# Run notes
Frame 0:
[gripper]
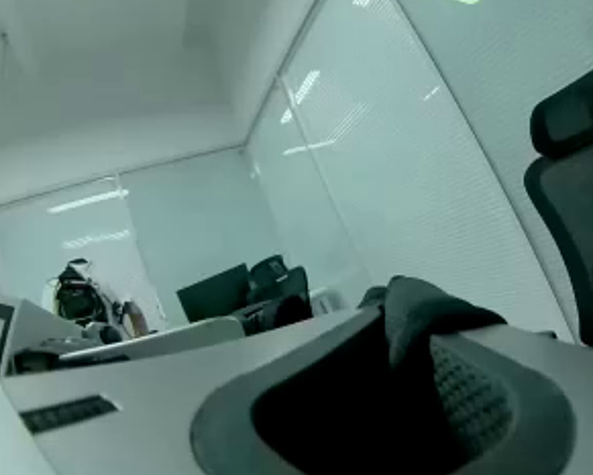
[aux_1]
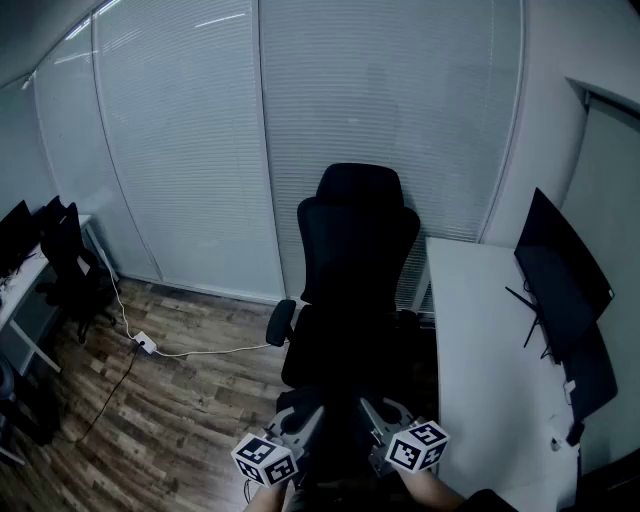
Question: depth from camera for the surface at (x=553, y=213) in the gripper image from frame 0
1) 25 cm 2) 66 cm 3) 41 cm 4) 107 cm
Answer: 2)

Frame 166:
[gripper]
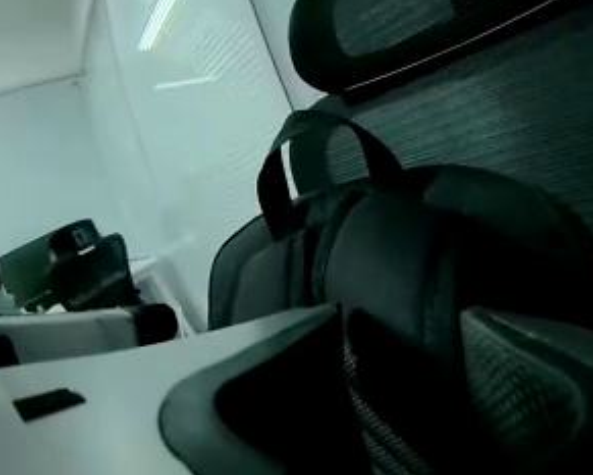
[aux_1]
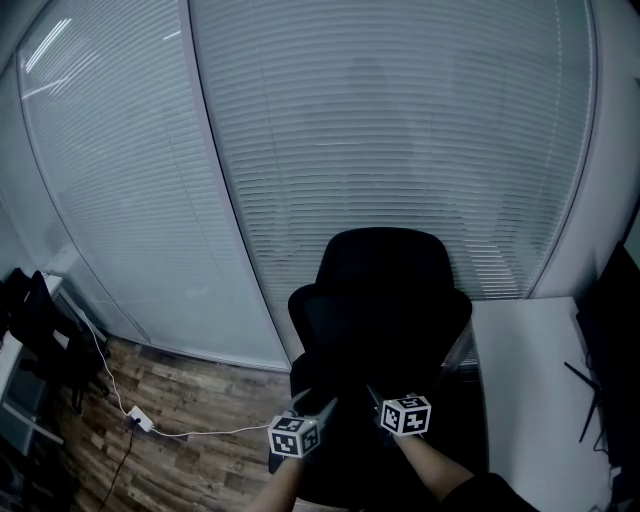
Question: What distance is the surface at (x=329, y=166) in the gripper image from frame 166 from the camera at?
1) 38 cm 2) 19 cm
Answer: 1)

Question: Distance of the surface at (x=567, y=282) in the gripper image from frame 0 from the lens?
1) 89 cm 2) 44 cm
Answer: 1)

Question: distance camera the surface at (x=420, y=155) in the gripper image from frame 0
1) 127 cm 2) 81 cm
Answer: 1)

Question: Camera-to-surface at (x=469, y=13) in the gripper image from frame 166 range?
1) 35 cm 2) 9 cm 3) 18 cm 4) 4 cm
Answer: 3)

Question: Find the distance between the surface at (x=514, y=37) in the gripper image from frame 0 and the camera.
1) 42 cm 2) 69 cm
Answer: 2)

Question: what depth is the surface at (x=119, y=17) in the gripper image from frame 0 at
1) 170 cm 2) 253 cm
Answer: 2)

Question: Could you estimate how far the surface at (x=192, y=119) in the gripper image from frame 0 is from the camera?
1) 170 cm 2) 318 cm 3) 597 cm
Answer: 2)

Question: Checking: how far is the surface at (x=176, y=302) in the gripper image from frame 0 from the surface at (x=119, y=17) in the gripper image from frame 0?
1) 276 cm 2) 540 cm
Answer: 1)

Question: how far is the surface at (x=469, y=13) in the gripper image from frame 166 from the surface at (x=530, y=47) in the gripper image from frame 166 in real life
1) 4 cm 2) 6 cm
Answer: 2)

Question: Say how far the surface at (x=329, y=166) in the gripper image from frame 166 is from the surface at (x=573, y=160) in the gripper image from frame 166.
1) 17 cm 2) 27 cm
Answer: 2)

